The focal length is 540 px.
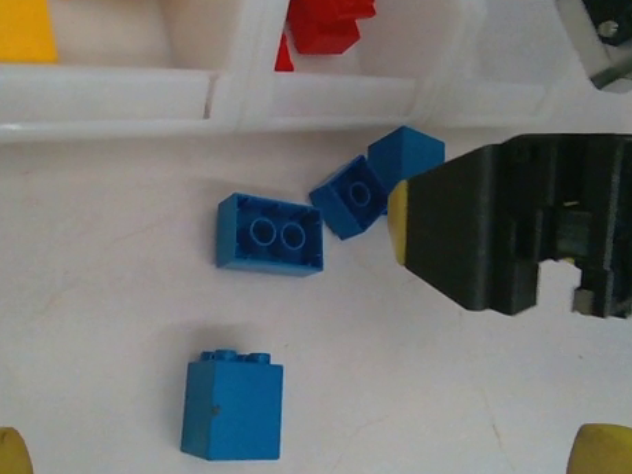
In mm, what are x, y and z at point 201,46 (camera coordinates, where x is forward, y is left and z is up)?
(238, 51, 84)

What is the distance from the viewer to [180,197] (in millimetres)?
253

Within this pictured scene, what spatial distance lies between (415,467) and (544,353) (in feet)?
0.454

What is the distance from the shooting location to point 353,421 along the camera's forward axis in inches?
10.91

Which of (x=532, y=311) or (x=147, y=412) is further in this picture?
(x=532, y=311)

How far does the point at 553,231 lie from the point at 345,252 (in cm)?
12.9

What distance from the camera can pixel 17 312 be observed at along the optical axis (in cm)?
20.3

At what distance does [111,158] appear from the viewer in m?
0.239

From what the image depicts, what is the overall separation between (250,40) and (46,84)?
0.264 ft

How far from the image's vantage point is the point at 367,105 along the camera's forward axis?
0.281 metres

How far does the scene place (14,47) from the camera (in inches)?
7.60

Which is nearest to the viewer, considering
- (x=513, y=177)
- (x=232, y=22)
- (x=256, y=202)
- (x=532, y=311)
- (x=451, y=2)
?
(x=513, y=177)

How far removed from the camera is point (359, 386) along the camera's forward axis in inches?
11.18

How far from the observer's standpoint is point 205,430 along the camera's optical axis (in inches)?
8.15

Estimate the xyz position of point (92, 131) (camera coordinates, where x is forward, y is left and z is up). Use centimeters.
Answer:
(20.6, 8.7, 4.1)

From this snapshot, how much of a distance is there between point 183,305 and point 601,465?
18.8 cm

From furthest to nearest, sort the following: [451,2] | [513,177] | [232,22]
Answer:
[451,2]
[232,22]
[513,177]

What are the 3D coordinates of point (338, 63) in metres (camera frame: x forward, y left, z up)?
(0.326, -0.013, 0.103)

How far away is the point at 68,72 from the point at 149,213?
0.235ft

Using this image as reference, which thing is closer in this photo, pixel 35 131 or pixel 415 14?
pixel 35 131

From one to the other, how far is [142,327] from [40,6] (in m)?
0.134

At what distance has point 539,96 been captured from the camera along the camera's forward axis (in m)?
0.364

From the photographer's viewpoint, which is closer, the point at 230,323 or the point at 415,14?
the point at 230,323
